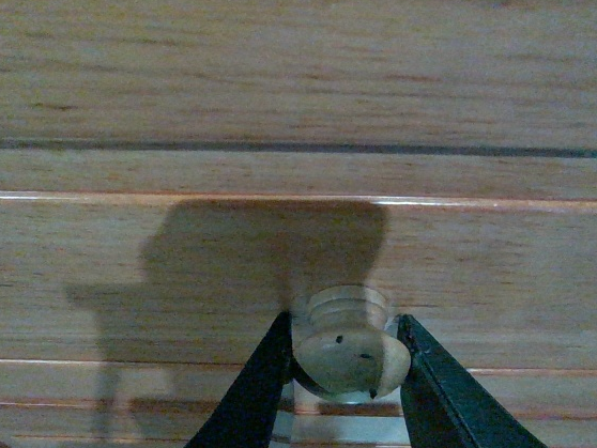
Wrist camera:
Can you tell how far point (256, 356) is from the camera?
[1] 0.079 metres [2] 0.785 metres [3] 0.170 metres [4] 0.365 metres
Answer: [1] 0.079 metres
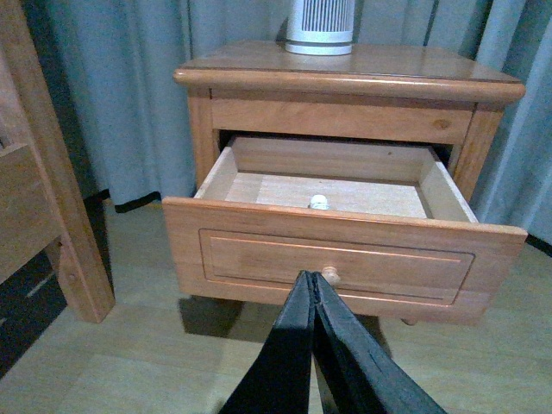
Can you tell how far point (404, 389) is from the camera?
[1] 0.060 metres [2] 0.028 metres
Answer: [1] 0.060 metres
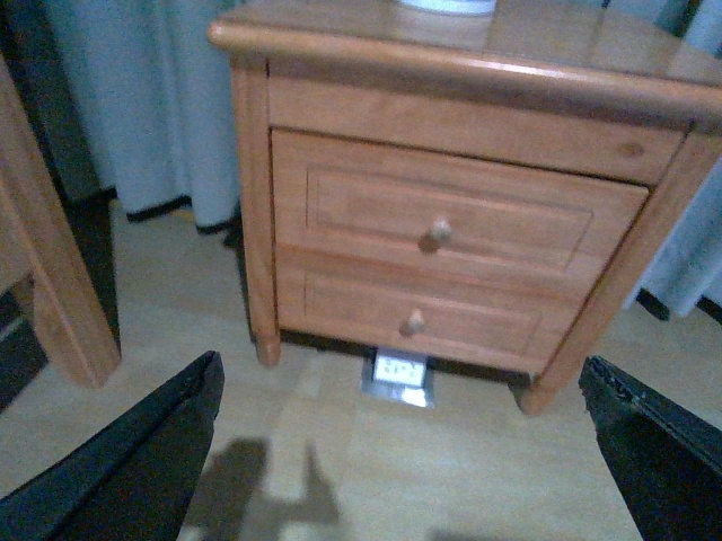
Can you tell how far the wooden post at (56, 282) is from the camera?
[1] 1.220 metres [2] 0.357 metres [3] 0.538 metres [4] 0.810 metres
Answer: [3] 0.538 metres
